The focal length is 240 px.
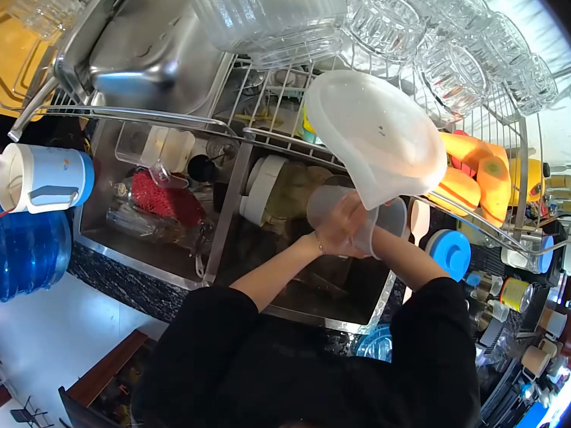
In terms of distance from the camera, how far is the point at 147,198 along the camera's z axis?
1.879ft

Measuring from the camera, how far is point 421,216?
1.580 feet

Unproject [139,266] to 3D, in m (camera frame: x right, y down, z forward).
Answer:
(-0.334, 0.119, 0.454)

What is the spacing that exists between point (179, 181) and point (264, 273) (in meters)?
0.337

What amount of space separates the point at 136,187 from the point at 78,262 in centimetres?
27.8

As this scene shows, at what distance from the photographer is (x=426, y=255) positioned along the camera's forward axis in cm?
33.3

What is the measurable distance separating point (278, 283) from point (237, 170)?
241 mm

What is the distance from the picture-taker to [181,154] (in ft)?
1.910

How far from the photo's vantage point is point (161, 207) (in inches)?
22.47

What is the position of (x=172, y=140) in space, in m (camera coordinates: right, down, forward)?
(-0.320, -0.218, 0.597)

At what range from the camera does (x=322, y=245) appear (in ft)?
1.420

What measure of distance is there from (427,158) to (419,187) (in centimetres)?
3.4

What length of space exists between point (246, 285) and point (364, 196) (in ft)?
0.977

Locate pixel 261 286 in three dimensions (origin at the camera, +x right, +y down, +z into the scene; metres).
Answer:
(-0.040, 0.124, 0.386)

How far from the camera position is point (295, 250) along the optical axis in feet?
1.412

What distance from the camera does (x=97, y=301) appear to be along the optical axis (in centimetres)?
136.1

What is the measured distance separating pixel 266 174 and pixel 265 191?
0.135ft

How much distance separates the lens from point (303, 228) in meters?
0.730
